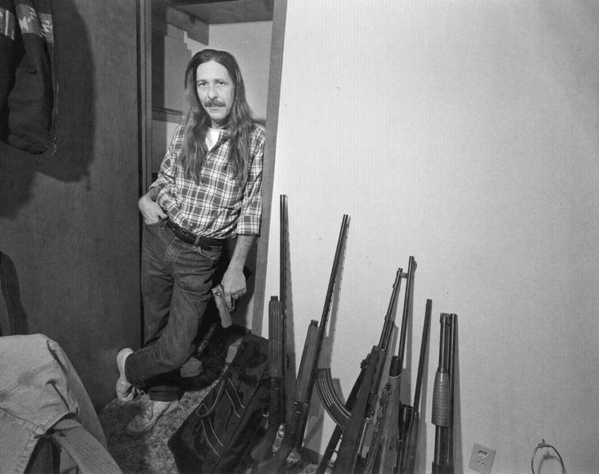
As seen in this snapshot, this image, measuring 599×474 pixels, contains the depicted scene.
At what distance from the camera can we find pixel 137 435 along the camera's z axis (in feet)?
4.95

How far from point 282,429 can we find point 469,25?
1.28 m

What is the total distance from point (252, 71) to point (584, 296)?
3.97 ft

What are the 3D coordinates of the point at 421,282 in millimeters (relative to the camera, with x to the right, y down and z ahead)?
(366, 136, 1204)

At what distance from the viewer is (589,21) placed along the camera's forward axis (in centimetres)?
94

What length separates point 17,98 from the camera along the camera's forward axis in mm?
1041

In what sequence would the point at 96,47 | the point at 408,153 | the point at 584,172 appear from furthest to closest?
the point at 96,47, the point at 408,153, the point at 584,172

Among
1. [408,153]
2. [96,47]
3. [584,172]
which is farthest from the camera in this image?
[96,47]

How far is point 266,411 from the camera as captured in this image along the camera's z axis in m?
1.34

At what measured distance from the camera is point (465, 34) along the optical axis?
1062 millimetres

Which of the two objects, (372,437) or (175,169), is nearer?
(372,437)

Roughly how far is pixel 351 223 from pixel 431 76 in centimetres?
48

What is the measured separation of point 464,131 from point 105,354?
5.08 ft

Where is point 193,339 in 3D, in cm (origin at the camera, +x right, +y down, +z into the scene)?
(-40, 38, 150)

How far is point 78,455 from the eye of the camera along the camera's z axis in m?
0.73

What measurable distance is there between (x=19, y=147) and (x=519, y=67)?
4.36ft

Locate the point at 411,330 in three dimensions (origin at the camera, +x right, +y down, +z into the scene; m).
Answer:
(0.35, 0.29, 1.25)

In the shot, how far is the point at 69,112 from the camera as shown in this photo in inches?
52.5

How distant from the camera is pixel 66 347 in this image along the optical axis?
1.46 meters

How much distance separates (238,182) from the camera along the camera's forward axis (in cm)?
141

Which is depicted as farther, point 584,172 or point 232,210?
point 232,210

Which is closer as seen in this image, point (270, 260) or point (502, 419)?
point (502, 419)

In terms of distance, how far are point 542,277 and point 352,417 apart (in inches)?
25.4
